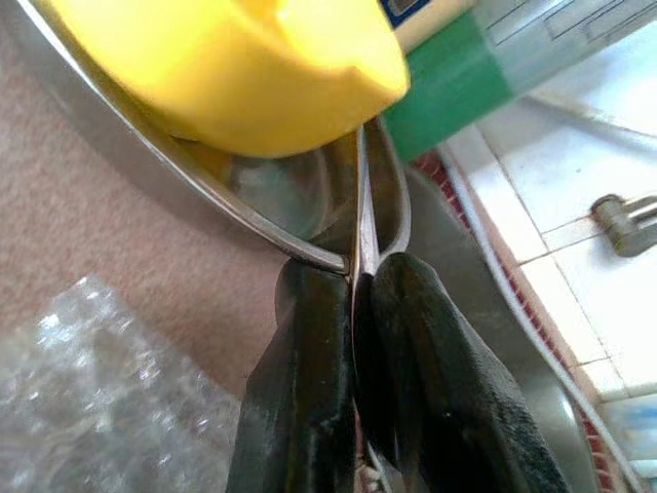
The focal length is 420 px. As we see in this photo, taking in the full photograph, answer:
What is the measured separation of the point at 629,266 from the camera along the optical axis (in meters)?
0.471

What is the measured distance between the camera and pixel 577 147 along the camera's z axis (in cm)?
41.2

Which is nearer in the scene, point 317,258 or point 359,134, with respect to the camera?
point 317,258

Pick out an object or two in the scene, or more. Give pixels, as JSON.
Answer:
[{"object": "yellow bowl", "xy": [227, 72]}]

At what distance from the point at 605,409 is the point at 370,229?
1.868 ft

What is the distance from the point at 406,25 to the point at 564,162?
0.915 ft

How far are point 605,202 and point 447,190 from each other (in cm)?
18.4

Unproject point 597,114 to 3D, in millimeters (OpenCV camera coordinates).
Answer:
(251, -128, 384)

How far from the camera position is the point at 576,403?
1.566ft

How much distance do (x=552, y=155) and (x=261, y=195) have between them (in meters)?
0.389

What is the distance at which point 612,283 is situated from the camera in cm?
48.9

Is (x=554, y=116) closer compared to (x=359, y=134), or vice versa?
(x=359, y=134)

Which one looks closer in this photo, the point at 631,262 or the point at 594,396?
the point at 631,262

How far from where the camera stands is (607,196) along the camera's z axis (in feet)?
1.420

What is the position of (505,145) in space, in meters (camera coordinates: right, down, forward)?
(0.183, -0.110, 0.428)

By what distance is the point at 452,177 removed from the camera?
0.383 m

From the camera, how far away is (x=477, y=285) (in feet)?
1.408

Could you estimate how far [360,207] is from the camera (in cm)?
11.2
